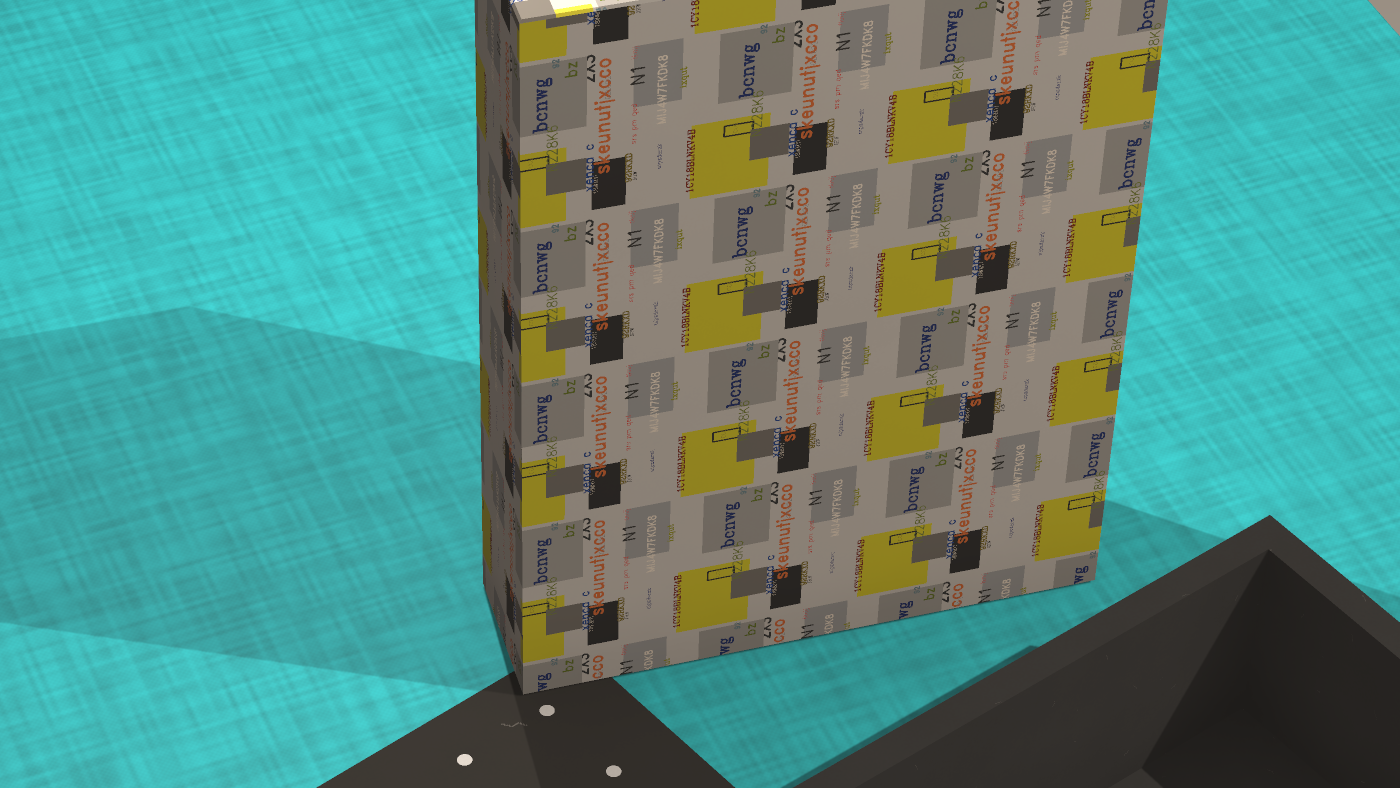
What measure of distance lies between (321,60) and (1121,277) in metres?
0.402

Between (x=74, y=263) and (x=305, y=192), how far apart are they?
0.291 feet

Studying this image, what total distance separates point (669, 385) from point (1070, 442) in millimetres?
146

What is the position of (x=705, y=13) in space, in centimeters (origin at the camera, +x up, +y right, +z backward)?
(10.6, 0.2, -119.1)

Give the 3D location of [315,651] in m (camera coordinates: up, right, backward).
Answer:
(-0.083, -0.124, -1.373)

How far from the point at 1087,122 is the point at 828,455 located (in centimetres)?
14.0

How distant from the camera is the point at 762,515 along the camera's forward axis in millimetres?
1336

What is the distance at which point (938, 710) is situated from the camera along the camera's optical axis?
1259 millimetres

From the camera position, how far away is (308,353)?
4.842 ft

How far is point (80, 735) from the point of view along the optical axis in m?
1.344

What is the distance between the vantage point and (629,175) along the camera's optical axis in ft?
4.014

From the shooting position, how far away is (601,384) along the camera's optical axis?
1277 mm

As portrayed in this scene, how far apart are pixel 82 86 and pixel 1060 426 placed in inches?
16.99

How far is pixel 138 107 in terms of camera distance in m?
1.571

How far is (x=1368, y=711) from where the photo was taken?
1304mm

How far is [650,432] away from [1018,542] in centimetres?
14.9

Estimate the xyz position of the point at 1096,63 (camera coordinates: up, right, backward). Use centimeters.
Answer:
(9.7, 11.6, -124.7)

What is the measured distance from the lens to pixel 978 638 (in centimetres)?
138.5
